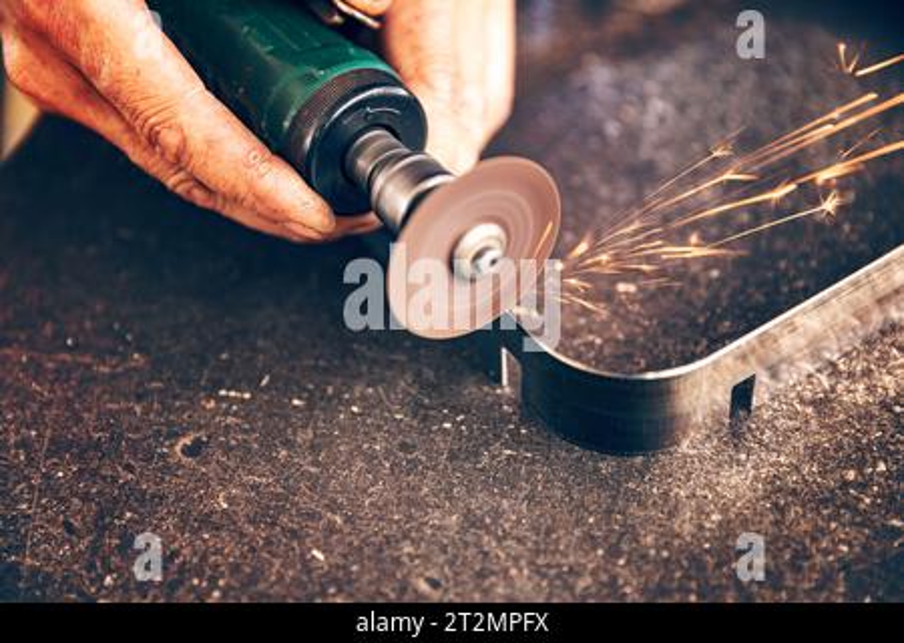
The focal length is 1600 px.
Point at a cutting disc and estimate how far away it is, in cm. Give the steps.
Pixel: (448, 226)
Edges: (402, 324), (543, 169)
Size in the image = sqrt((543 - 402)**2 + (324 - 169)**2) = 210 px
Physical size ~ 5.8 cm
Depth = focal length * physical size / size in the image = 1600 * 5.8 / 210 = 44.2 cm
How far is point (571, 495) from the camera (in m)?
0.47
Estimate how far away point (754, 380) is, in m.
0.48
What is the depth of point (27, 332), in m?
0.53
